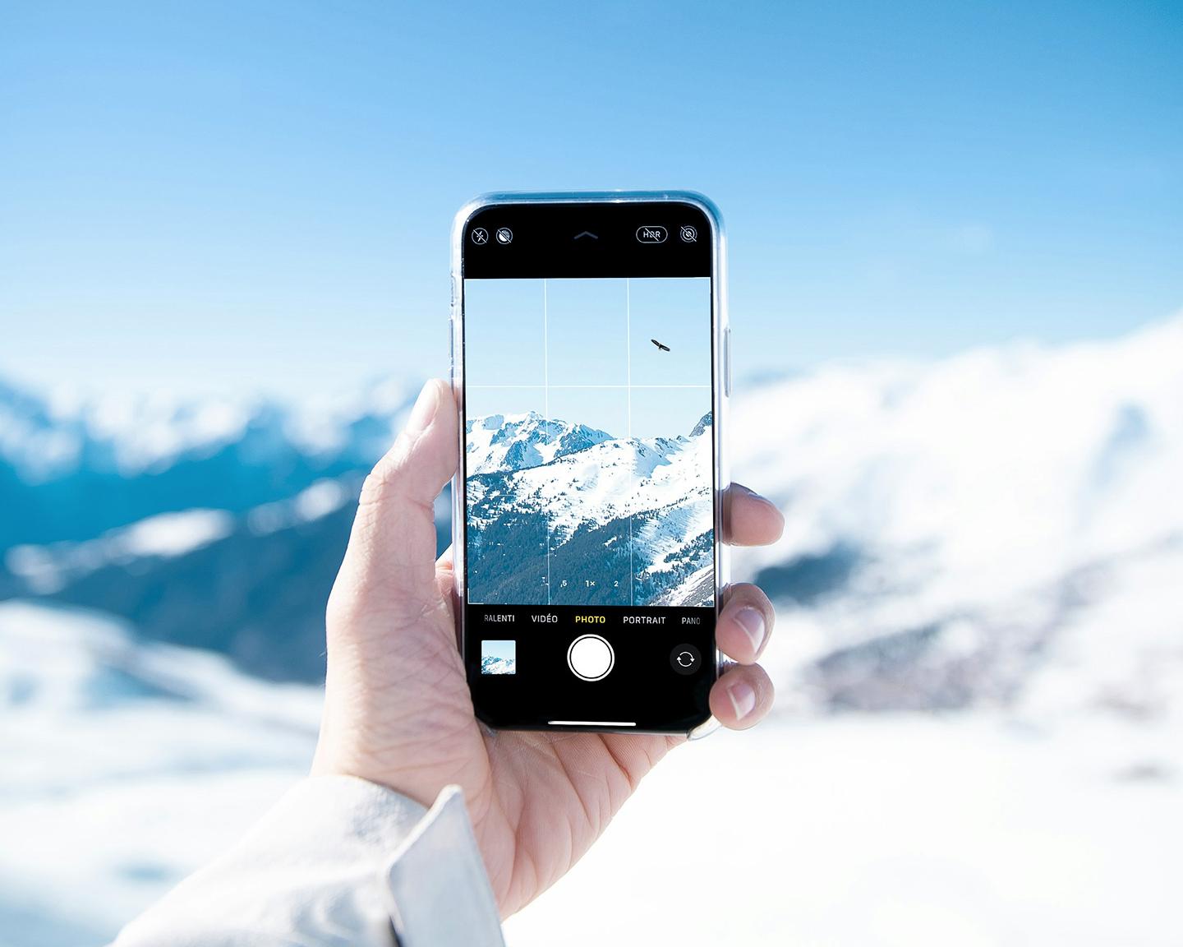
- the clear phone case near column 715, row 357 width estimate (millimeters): 75
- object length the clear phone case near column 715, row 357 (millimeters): 149
